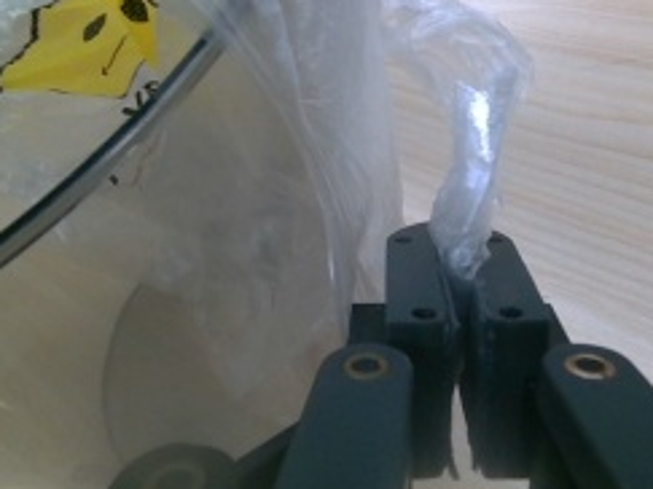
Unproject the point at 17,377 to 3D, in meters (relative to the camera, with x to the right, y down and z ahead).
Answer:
(-0.121, 0.053, 0.247)

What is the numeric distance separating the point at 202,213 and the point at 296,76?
68mm

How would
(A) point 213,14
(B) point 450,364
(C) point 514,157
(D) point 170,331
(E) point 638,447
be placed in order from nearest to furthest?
(E) point 638,447 < (B) point 450,364 < (A) point 213,14 < (D) point 170,331 < (C) point 514,157

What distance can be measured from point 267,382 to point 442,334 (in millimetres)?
130

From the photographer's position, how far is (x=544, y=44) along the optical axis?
27.3cm

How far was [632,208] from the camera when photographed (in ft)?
0.703

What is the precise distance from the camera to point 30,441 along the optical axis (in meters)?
0.234

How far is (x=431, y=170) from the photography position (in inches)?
10.14

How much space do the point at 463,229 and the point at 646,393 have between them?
50mm

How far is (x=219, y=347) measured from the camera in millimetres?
214

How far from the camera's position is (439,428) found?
0.080 meters

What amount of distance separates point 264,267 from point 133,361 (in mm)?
65

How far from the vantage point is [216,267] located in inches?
8.62

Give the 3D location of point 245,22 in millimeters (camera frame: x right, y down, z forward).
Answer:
(-23, -64, 171)

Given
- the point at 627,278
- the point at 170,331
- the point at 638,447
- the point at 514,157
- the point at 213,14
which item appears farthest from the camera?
the point at 514,157

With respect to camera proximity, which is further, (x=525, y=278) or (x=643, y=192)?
(x=643, y=192)

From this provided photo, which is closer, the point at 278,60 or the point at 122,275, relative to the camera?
the point at 278,60

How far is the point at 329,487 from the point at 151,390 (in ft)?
0.587

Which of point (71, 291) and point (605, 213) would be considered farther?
point (71, 291)

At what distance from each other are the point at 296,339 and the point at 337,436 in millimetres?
139

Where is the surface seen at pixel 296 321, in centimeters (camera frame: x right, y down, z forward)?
(-0.9, 2.6, 19.9)

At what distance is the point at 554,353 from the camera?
0.072 metres

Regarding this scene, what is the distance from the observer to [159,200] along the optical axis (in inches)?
8.80
